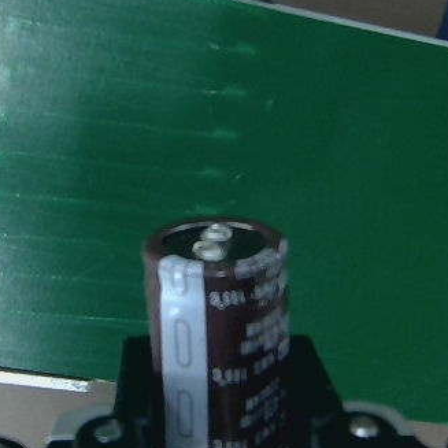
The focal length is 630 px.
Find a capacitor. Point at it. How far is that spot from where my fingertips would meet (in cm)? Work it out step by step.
Where the fingertips would meet: pixel (214, 376), depth ≈ 16.0 cm
Capacitor: pixel (219, 325), depth ≈ 13.0 cm
Ahead = object depth − fingertip depth = 13.0 − 16.0 = -3.0 cm
Right of the fingertips ≈ -0.1 cm
Down from the fingertips ≈ -2.2 cm
Straight-line distance = √(ahead² + right² + down²) = √((-3.0)² + (-0.1)² + (-2.2)²) = 3.7 cm
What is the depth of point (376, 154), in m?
0.23
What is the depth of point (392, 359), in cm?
25.5
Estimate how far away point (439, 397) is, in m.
0.26
